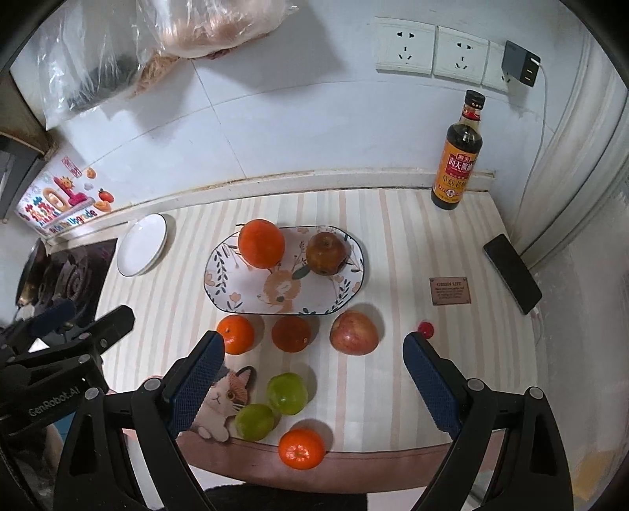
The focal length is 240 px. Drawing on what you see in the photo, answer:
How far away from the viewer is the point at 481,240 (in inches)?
15.14

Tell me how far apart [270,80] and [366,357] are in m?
0.434

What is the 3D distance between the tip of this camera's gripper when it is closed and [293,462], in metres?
0.242

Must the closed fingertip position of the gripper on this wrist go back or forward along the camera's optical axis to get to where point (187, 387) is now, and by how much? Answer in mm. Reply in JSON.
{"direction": "back", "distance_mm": 57}

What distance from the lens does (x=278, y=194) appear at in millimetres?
501

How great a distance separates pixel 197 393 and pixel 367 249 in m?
0.369

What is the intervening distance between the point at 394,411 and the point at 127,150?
2.251ft

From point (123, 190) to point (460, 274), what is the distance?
0.781 meters

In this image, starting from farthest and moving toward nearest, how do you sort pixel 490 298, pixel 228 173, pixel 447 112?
1. pixel 228 173
2. pixel 490 298
3. pixel 447 112

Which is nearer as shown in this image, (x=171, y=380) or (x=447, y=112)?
(x=171, y=380)

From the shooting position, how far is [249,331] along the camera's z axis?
0.341 m

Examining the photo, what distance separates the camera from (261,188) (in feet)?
1.583

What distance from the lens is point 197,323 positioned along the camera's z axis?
39.3cm

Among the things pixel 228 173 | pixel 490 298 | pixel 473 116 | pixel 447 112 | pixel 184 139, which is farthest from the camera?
pixel 228 173

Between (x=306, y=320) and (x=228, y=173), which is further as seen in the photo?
(x=228, y=173)

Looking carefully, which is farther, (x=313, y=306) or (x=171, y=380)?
(x=313, y=306)

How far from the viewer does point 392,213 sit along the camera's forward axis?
1.432 feet

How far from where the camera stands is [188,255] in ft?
1.523

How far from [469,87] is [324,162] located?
1.001ft

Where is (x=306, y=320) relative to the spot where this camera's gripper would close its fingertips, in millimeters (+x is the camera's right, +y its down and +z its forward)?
(-11, 46, 242)

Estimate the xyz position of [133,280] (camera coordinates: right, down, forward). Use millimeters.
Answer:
(-425, 31, 461)

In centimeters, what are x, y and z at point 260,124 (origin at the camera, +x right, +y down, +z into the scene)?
(-8.9, -24.0, 35.4)

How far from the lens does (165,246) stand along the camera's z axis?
487mm

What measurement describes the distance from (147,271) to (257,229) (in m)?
0.320

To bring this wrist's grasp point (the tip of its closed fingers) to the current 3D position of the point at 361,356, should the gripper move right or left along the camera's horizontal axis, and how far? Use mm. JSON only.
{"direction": "right", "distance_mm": 68}

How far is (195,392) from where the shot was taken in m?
0.077

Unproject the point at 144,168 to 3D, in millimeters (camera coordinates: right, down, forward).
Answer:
(-378, -221, 416)
